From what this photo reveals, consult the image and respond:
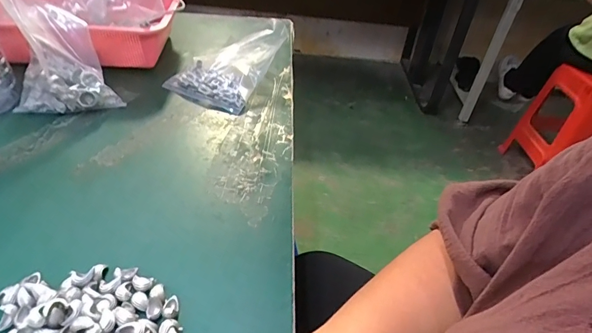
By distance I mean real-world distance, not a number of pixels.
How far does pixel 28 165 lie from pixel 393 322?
0.436 m

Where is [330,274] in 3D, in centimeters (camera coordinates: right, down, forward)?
(4.9, 15.3, 55.1)

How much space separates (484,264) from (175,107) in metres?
0.454

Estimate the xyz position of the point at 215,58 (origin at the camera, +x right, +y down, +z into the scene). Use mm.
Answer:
(-133, -180, 649)

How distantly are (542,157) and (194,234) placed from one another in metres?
1.741

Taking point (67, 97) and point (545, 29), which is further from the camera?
point (545, 29)

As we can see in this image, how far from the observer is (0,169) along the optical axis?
1.463 feet

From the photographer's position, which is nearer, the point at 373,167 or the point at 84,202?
the point at 84,202

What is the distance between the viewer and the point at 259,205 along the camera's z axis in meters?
0.435

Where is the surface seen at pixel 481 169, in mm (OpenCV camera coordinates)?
(864, 15, 1807)

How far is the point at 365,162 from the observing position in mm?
1693

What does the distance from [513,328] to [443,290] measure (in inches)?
4.10

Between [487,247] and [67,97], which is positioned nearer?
[487,247]

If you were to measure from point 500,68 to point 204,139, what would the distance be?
250.5cm

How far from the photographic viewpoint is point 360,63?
7.607ft

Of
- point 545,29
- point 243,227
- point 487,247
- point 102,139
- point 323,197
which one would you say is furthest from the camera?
point 545,29

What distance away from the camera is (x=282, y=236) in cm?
40.2

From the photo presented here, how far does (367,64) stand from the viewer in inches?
93.01

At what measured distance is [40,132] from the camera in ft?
1.649

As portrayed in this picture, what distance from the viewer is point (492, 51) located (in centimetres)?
243.1

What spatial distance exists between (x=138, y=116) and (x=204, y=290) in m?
0.301

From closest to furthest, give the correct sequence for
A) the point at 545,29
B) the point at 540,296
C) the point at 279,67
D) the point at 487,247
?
the point at 540,296 → the point at 487,247 → the point at 279,67 → the point at 545,29

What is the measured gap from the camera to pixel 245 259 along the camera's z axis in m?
0.378
